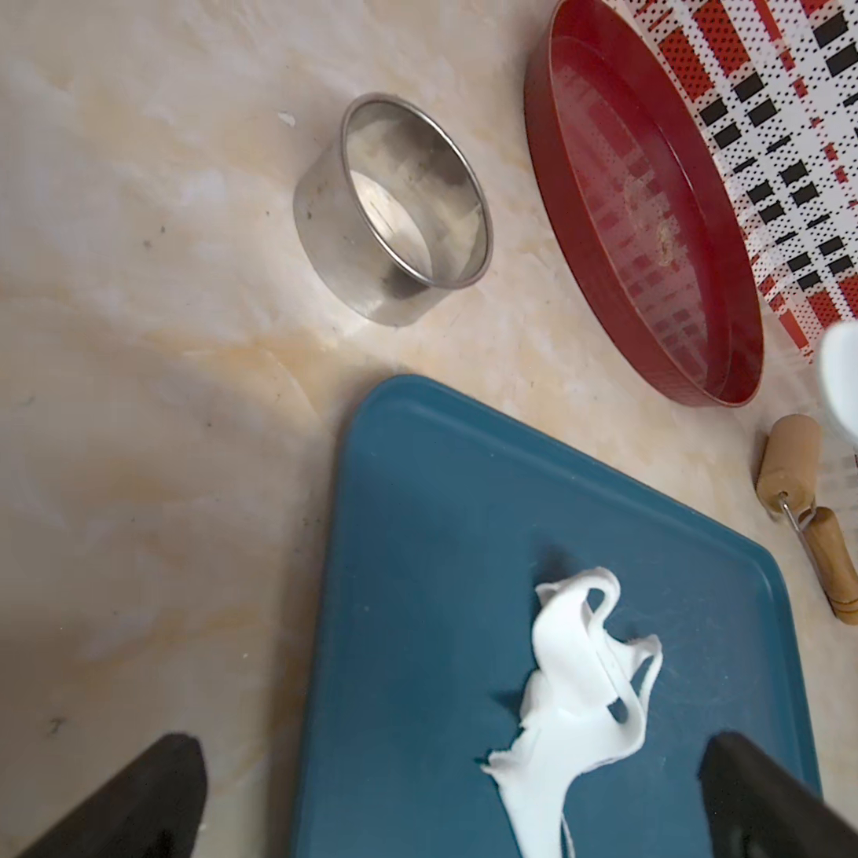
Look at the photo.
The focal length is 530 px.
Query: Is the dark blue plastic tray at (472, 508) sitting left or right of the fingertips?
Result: right
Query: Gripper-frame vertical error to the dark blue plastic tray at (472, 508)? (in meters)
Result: down: 0.021
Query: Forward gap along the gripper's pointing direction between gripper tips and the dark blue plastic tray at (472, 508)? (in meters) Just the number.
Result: 0.118
